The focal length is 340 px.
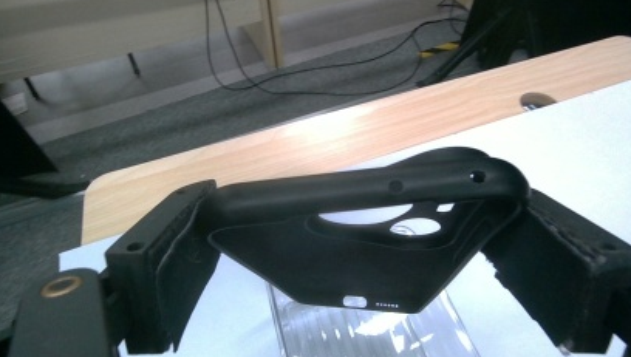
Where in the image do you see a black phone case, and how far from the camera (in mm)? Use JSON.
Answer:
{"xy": [382, 240], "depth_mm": 94}

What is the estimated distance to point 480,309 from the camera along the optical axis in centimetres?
25.8

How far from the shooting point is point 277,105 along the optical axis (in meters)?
1.463

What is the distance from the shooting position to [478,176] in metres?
0.075

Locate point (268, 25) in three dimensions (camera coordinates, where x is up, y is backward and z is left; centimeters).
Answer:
(63.9, -139.6, 19.6)

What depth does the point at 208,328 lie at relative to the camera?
25.6 cm

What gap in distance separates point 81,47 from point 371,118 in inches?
47.37

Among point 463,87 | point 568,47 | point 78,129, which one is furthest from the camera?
point 78,129

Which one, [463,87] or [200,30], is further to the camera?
[200,30]

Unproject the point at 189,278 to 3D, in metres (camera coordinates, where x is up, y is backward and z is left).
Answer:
(-0.024, -0.081, 0.030)

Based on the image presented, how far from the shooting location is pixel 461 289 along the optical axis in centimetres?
26.7

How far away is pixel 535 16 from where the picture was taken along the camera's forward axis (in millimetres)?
1276

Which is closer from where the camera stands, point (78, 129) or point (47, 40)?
point (47, 40)

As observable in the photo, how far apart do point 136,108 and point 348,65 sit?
0.982 meters

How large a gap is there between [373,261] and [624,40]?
65.4 centimetres

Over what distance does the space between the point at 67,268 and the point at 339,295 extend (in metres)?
0.282

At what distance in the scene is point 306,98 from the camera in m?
1.485

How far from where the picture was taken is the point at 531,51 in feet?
4.340
